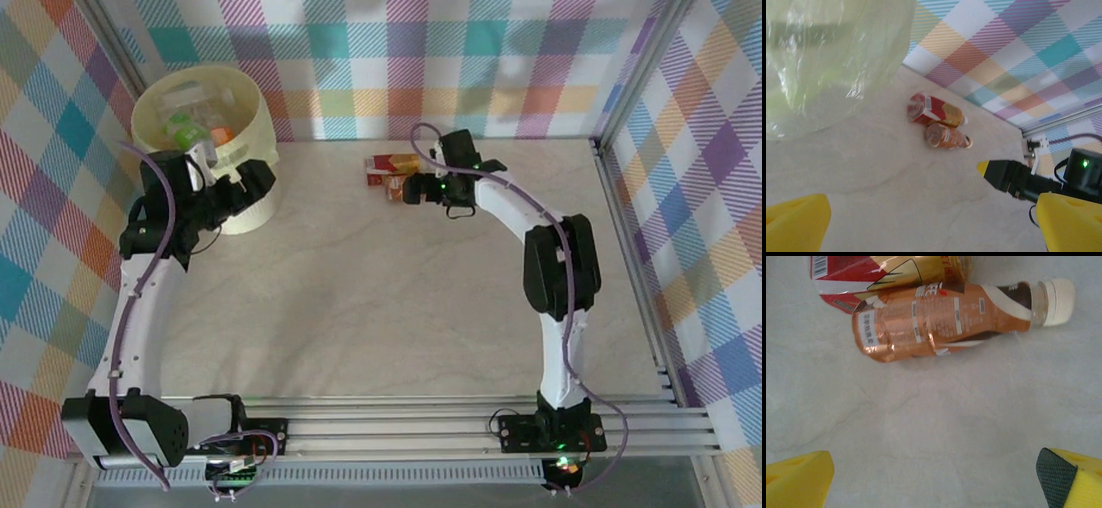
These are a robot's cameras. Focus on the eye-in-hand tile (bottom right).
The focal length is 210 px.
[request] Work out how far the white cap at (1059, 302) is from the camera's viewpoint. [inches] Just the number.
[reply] 5.5
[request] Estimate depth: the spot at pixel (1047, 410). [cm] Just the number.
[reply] 16.5
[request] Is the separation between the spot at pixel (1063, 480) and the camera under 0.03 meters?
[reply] No.
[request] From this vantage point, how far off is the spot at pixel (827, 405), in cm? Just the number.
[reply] 25.2
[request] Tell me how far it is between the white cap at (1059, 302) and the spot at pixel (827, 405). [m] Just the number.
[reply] 0.256
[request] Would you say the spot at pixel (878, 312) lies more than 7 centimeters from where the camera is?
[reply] Yes.
